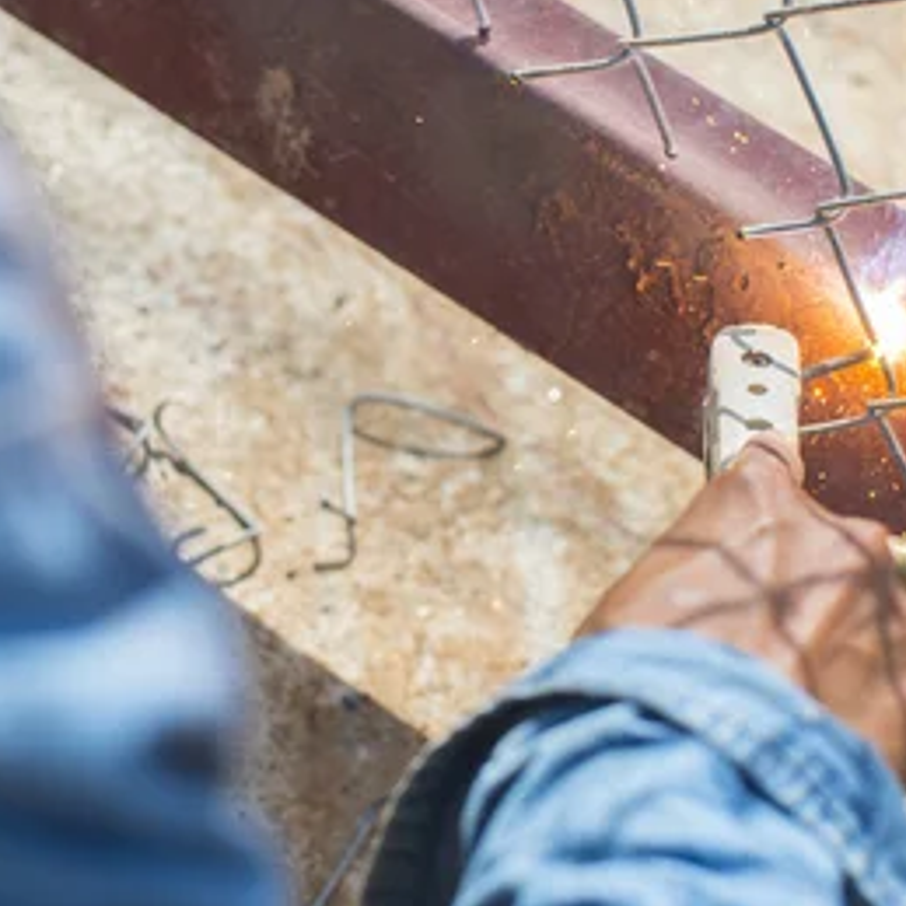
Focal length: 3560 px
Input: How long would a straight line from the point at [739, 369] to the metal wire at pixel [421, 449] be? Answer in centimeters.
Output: They're about 32.4 centimeters apart.
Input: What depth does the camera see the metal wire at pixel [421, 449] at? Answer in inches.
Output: Looks like 49.8 inches.
